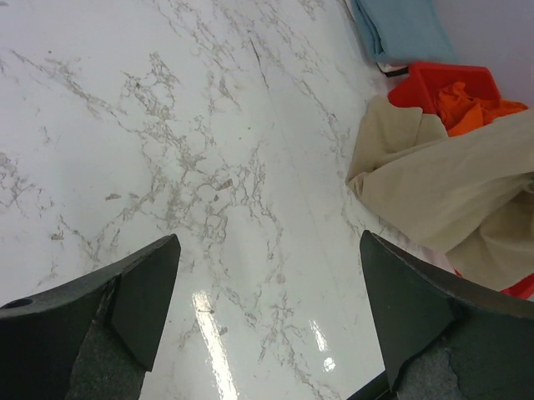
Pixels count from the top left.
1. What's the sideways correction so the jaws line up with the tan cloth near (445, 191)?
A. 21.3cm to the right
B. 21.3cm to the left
A.
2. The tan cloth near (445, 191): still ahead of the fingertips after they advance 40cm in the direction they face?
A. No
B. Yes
A.
